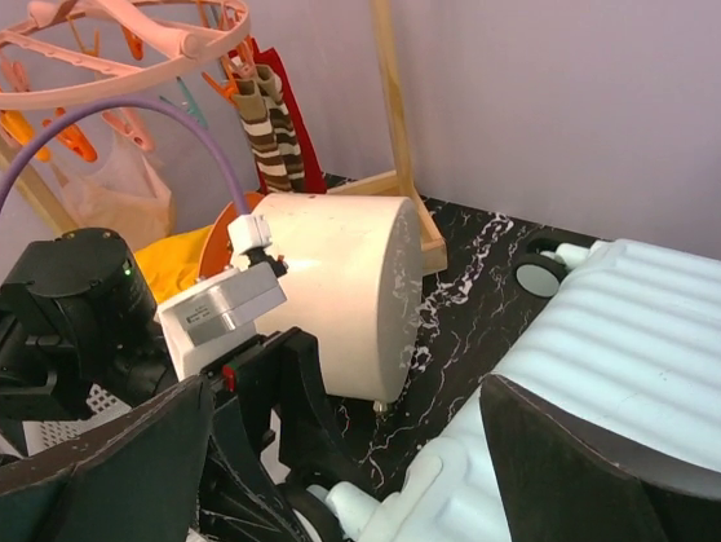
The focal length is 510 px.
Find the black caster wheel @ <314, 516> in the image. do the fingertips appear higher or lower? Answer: higher
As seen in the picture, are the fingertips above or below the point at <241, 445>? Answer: above
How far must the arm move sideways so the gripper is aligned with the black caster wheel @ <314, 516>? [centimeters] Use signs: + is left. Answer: 1.6
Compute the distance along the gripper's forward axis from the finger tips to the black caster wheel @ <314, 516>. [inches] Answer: 0.6
